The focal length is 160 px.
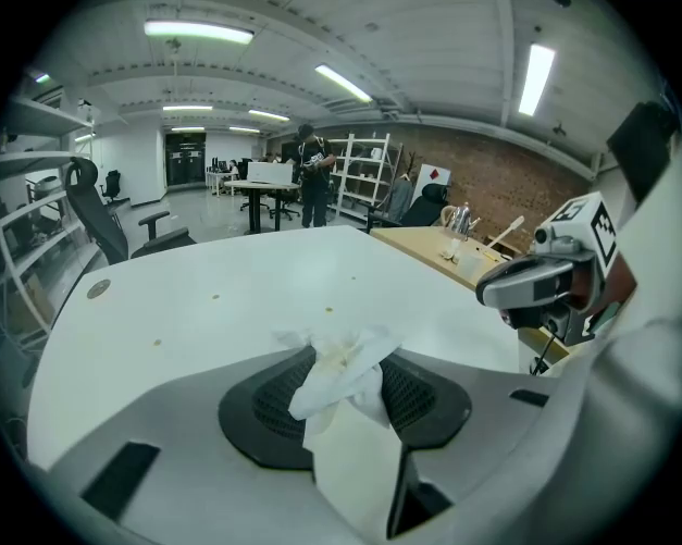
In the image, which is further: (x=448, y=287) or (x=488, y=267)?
(x=488, y=267)

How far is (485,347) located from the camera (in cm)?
19.3

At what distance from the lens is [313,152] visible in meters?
1.725

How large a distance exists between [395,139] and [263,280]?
4.461 metres

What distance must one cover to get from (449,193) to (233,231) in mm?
4050

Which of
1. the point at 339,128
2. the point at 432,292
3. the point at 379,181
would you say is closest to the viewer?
the point at 432,292

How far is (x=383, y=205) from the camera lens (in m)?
3.605

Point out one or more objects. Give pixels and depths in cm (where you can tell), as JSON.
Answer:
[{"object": "crumpled white tissue", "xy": [342, 368]}, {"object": "person", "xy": [311, 173], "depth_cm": 186.1}]

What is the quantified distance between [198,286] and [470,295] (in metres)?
0.526

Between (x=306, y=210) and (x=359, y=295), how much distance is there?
225.2 centimetres

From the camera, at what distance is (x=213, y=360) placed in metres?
0.128

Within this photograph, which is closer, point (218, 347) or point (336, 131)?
point (218, 347)

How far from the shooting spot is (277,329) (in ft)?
0.592

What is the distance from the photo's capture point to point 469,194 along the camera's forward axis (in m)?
2.531

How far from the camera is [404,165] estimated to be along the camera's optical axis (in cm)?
320.1

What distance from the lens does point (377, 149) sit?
116.01 inches

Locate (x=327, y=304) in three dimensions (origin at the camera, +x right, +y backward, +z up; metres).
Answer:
(-0.019, -0.232, -0.045)

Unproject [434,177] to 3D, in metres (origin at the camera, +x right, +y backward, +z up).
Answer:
(1.642, -2.401, 1.665)
